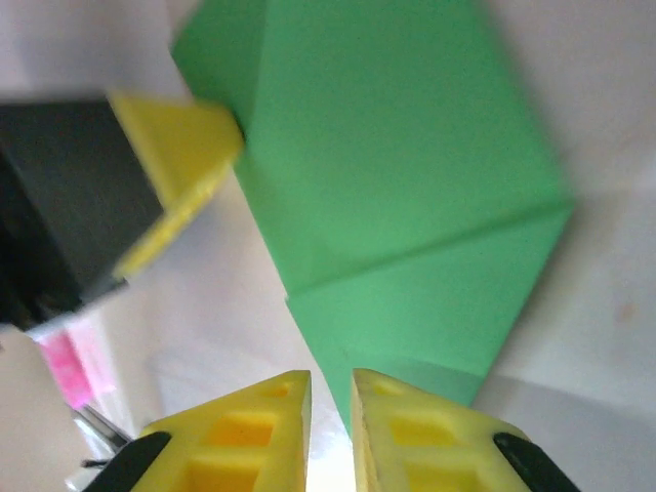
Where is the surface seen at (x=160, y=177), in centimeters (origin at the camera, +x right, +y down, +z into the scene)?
(-4.7, -1.9, 11.3)

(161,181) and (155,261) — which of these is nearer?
(161,181)

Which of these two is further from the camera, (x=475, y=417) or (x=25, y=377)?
(x=25, y=377)

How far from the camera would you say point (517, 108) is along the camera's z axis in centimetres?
8.2

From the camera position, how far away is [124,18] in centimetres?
16.1

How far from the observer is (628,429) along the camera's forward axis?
0.09 m

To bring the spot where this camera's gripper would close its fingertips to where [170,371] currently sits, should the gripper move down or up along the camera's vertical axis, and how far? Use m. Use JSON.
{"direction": "down", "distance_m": 0.052}

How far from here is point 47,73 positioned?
9.05 inches

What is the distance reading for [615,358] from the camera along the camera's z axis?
0.286ft

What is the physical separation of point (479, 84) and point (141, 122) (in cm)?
8.8

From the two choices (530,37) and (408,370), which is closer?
(530,37)

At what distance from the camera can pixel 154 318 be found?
0.26m

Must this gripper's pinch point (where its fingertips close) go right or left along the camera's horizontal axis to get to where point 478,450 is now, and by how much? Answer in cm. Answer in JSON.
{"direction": "right", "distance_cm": 2.1}

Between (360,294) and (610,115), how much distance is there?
8.1 cm

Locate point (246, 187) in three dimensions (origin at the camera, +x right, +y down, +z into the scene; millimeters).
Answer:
(-29, -22, 148)

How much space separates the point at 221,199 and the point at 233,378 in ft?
0.34

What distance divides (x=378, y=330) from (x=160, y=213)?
0.247ft

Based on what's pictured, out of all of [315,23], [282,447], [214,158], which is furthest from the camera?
[214,158]

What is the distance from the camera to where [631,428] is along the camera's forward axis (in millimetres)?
90

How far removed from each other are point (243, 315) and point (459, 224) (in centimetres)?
11.6

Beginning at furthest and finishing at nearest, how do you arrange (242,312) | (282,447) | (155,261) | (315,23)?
(155,261)
(242,312)
(315,23)
(282,447)

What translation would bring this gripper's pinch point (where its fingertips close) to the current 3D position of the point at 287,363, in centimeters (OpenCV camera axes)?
(-1.8, 1.7, 8.1)

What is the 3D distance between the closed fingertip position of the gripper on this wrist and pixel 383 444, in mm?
34

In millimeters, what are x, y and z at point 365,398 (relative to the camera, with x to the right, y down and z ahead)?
(7, 29, 76)

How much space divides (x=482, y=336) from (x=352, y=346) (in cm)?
5.0

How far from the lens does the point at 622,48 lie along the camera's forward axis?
0.225 ft

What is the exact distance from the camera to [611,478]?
3.84 inches
